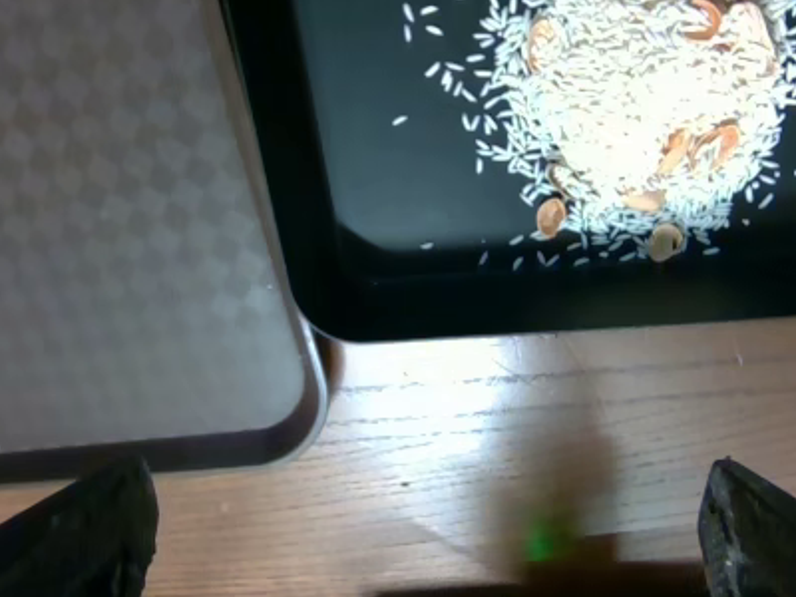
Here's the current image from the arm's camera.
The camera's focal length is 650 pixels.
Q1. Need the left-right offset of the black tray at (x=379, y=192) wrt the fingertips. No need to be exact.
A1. Something like 2 centimetres left.

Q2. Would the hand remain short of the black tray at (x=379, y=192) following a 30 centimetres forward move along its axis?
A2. no

